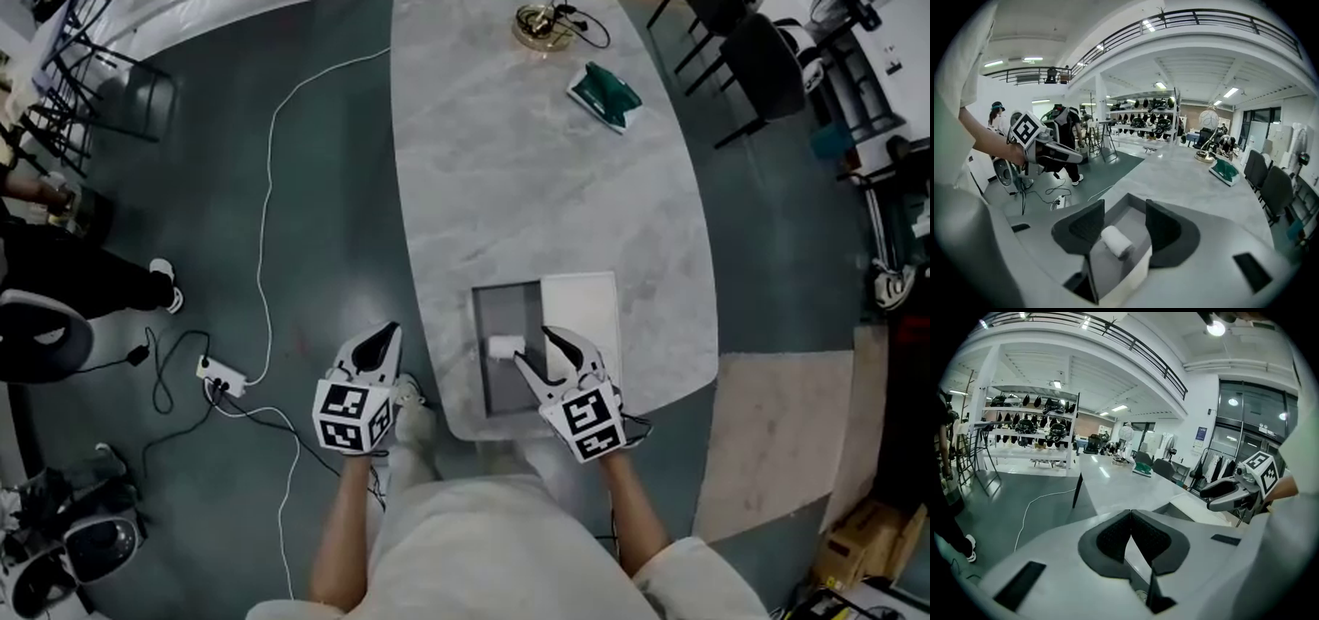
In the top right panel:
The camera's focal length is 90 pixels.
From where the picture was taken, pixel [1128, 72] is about 8 feet away.
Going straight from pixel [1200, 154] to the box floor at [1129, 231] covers 2 feet.
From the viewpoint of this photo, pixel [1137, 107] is 8 feet away.
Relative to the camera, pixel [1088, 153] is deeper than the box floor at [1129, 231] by 8 feet.
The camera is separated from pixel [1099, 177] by 5 feet.
